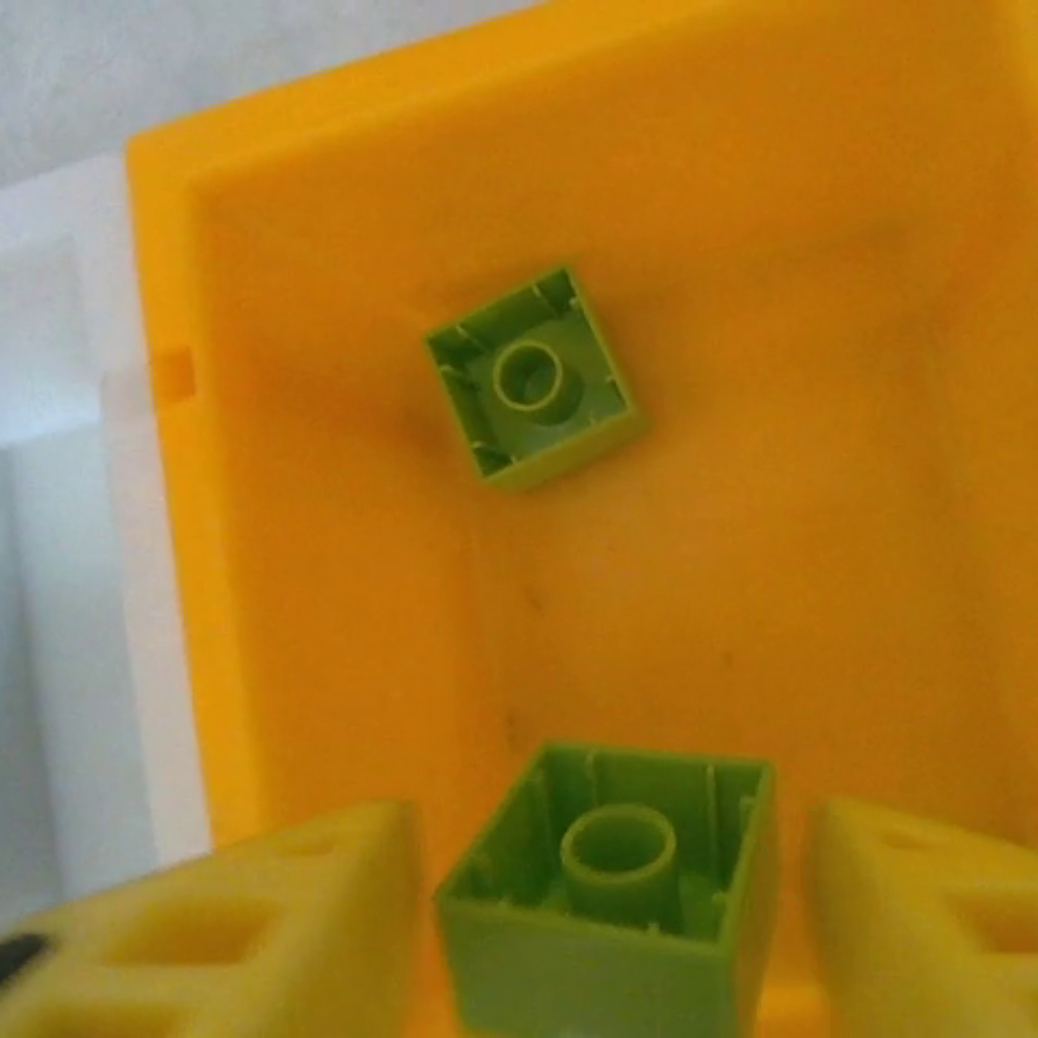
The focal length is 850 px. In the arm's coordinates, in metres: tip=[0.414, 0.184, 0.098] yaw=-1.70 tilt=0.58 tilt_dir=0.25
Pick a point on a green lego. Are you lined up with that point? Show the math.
Green lego: at (613, 866)
Where the gripper would land: (632, 815)
Offset right in the picture ≈ -0.002 m
Offset up in the picture ≈ -0.006 m
Picture right, in the arm's axes = (cos(yaw), sin(yaw)) = (cos(-1.70), sin(-1.70)) = (-0.129, -0.992)
Picture up, in the arm's axes = (-sin(yaw), cos(yaw)) = (0.992, -0.129)
Move = offset right × picture right + offset up × picture up = -0.002 × (-0.129, -0.992) + (-0.006) × (0.992, -0.129) = (-0.006, 0.003) m
Goal = tip + move = (0.414, 0.184) + (-0.006, 0.003) = (0.408, 0.187) m
Length of the move = √((-0.006)² + 0.003²) = 0.007 m
Lined up (within 0.02 m)? 0.007 < 0.02, so yes
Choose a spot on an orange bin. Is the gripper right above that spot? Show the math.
Orange bin: at (889, 433)
Where the gripper would land: (632, 815)
Offset right in the picture ≈ 0.038 m
Offset up in the picture ≈ 0.056 m
Picture right, in the arm's axes = (cos(yaw), sin(yaw)) = (cos(-1.70), sin(-1.70)) = (-0.129, -0.992)
Picture up, in the arm's axes = (-sin(yaw), cos(yaw)) = (0.992, -0.129)
Move = offset right × picture right + offset up × picture up = 0.038 × (-0.129, -0.992) + 0.056 × (0.992, -0.129) = (0.051, -0.045) m
Goal = tip + move = (0.414, 0.184) + (0.051, -0.045) = (0.465, 0.139) m
Length of the move = √(0.051² + (-0.045)²) = 0.068 m
Lined up (within 0.02 m)? 0.068 ≥ 0.02, so no
